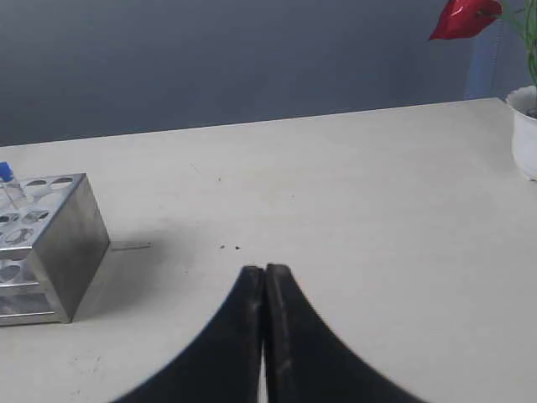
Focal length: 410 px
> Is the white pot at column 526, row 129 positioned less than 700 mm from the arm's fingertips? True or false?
True
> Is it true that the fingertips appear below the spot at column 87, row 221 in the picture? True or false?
True
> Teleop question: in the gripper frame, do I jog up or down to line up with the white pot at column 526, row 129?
Down
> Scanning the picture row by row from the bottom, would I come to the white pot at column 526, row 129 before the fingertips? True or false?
False
